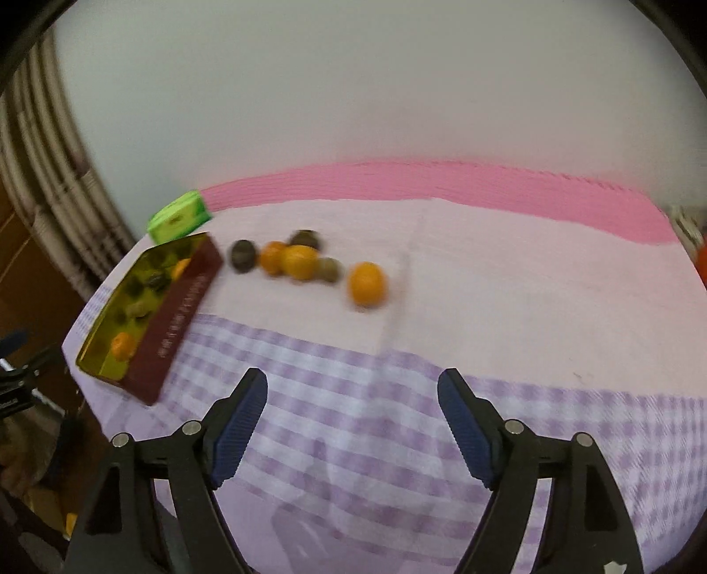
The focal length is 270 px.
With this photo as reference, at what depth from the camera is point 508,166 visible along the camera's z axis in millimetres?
385

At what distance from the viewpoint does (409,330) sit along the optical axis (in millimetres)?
219

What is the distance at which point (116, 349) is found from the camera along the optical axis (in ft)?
0.796

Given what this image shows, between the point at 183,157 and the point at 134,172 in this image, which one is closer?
the point at 183,157

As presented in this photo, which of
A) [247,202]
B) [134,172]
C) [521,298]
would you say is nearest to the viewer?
[521,298]

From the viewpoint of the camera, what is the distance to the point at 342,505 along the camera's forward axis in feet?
0.453

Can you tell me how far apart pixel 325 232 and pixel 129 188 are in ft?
3.362

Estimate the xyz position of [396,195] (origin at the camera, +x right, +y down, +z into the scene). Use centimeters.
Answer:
(6.9, -15.4, 37.5)

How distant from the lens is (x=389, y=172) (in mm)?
435

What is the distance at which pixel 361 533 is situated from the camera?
0.123m

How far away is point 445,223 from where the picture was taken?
0.305m

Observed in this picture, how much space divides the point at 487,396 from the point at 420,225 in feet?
0.709

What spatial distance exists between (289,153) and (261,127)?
0.091 meters

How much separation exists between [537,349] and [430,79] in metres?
0.431

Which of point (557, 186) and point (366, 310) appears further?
point (557, 186)

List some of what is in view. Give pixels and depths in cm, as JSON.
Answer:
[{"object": "bench", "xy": [508, 318], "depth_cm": 20.4}]

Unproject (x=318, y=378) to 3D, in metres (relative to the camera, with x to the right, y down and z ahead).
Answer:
(-0.024, 0.061, 0.208)

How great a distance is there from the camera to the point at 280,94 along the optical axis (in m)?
0.413
